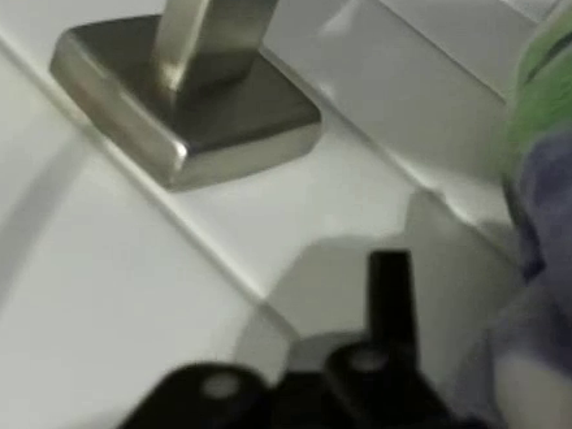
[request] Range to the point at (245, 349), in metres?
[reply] 0.196
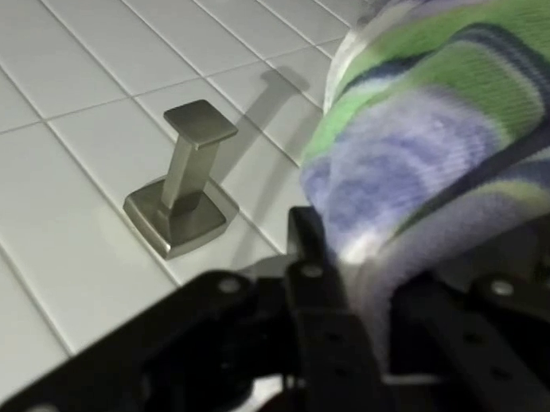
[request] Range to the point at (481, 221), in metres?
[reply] 0.126
